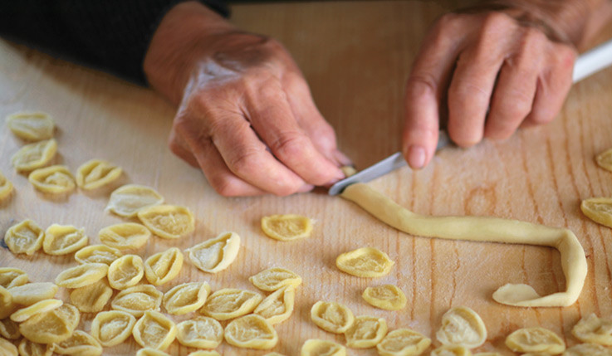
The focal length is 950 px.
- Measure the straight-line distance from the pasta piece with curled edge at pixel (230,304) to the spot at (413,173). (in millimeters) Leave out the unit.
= 130
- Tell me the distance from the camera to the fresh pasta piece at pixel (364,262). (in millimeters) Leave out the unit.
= 458
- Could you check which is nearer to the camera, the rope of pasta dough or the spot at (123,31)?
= rope of pasta dough
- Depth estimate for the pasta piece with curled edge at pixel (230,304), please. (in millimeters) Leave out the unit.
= 441
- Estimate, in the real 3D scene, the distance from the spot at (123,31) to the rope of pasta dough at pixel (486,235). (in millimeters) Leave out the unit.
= 250
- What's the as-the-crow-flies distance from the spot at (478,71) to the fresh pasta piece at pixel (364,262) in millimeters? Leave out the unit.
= 119
